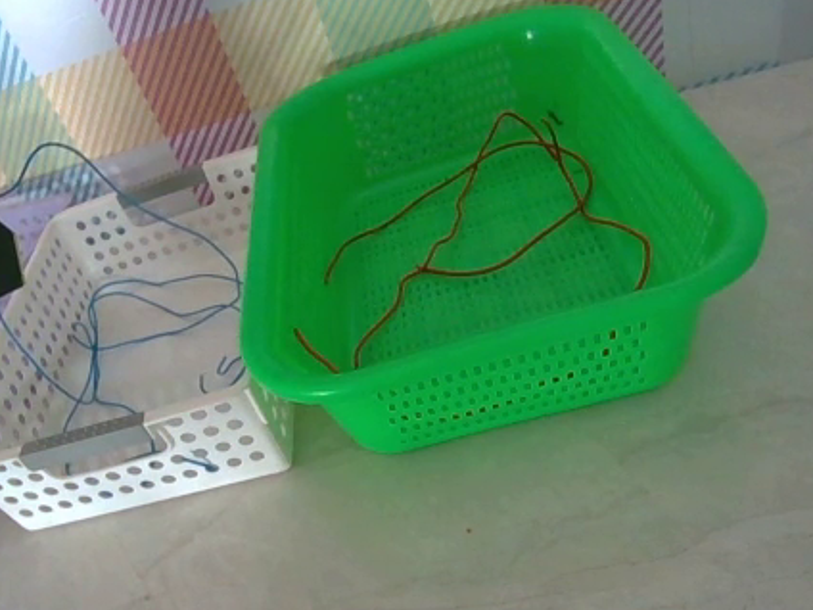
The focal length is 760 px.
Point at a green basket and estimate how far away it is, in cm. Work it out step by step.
Pixel: (708, 188)
Edges: (244, 286), (735, 163)
Size in pixels = √((735 − 244)² + (286 − 163)²) = 506 px
Physical size ≈ 26.7 cm
Distance = focal length × physical size ÷ size in pixels = 760 × 26.7 ÷ 506 = 40.1 cm
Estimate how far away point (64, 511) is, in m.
0.483
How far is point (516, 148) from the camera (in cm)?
62.1
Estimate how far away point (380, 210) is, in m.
0.626
